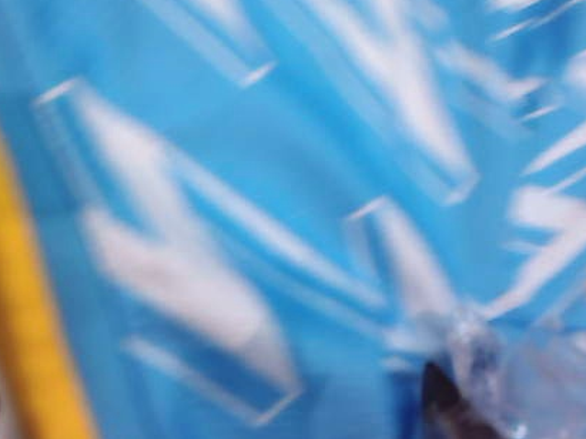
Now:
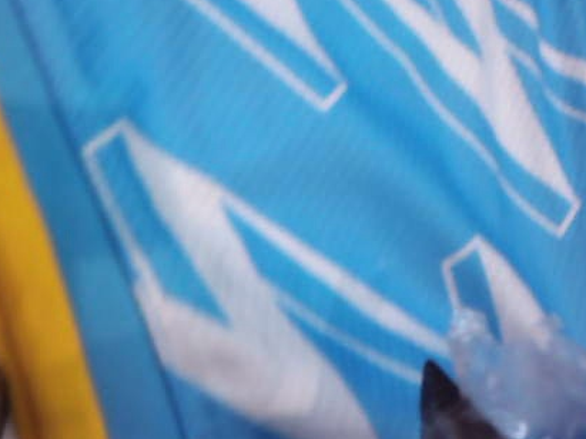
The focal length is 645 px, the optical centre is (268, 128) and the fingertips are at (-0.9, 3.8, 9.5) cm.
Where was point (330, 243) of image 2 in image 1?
[251, 190]
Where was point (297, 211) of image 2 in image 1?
[223, 164]
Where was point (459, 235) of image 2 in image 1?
[363, 196]
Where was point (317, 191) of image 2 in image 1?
[240, 148]
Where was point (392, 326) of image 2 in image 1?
[304, 260]
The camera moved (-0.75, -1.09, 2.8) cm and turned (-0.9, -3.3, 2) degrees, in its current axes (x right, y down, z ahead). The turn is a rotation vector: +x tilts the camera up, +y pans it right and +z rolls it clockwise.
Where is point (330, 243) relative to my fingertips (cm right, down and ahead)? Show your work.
Match in image 1: (251, 190)
Lens distortion: small
With the camera's turn undone = (251, 190) rotated by (0.9, 3.3, -2) degrees = (290, 180)
Parallax in y = 180 - 243 = -63 px
Pixels from centre = 180 - 128 = 52 px
Depth = (focal length * move down - pixels from centre * move ahead) / parallax = (645 * (-1.09) - 52 * 2.8) / (-63) = (-703.05 - 145.6) / (-63) = -848.65 / (-63) = 13.5 cm
Right of the camera = (x - centre x) * depth / focal length = (330 - 268) * 13.5 / 645 = 1.3 cm
Down from the camera = (y - centre y) * depth / focal length = (243 - 128) * 13.5 / 645 = 2.4 cm
From the fingertips = (right, down, depth) - fingertips = (1.3, 2.4, 13.5) - (-0.9, 3.8, 9.5) = (2.2, -1.4, 4.0) cm
Would the fingertips close on that exact spot? no
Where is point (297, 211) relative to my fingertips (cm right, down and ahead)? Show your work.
Match in image 1: (223, 164)
Lens distortion: small
With the camera's turn undone = (223, 164) rotated by (0.9, 3.3, -2) degrees = (261, 155)
Parallax in y = 155 - 211 = -56 px
Pixels from centre = 155 - 128 = 27 px
Depth = (focal length * move down - pixels from centre * move ahead) / parallax = (645 * (-1.09) - 27 * 2.8) / (-56) = (-703.05 - 75.6) / (-56) = -778.65 / (-56) = 13.9 cm
Right of the camera = (x - centre x) * depth / focal length = (297 - 268) * 13.9 / 645 = 0.6 cm
Down from the camera = (y - centre y) * depth / focal length = (211 - 128) * 13.9 / 645 = 1.8 cm
From the fingertips = (right, down, depth) - fingertips = (0.6, 1.8, 13.9) - (-0.9, 3.8, 9.5) = (1.5, -2.0, 4.4) cm
Would the fingertips close on that exact spot? no
